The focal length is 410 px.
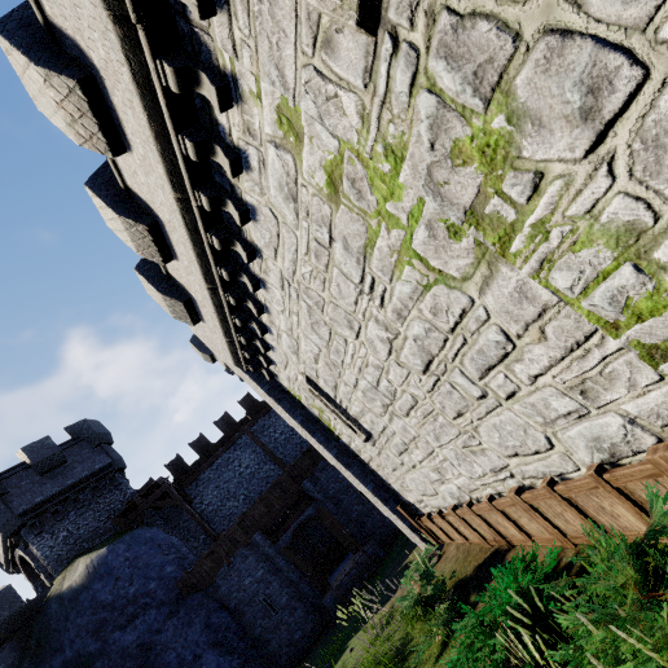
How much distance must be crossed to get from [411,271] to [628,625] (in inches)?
145

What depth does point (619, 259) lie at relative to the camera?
2.94m

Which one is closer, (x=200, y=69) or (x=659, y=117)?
(x=659, y=117)

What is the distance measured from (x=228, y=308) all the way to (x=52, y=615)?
17.2 metres

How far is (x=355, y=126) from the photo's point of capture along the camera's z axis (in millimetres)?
4025

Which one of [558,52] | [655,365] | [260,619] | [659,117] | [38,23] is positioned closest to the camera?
[659,117]

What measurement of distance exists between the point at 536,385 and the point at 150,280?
34.8ft

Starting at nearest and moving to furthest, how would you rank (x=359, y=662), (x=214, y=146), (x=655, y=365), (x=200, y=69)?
(x=655, y=365) < (x=200, y=69) < (x=214, y=146) < (x=359, y=662)

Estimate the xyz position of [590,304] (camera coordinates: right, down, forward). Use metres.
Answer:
(2.17, -0.24, 3.34)

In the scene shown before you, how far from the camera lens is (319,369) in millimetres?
9661

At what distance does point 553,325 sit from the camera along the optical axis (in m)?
3.81

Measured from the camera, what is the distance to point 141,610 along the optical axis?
55.3 feet

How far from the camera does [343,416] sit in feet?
33.8

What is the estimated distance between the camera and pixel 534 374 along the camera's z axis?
4446 mm

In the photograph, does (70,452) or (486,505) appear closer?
(486,505)

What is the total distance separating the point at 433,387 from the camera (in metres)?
6.30

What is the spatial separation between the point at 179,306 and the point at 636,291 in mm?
11116

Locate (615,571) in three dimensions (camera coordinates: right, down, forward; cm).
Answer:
(213, 180, 290)

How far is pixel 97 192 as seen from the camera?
367 inches

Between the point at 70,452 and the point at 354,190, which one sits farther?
the point at 70,452

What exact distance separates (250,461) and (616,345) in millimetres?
25944

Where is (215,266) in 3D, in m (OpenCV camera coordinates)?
(-2.38, -1.36, 8.70)

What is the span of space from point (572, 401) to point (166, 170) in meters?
6.65
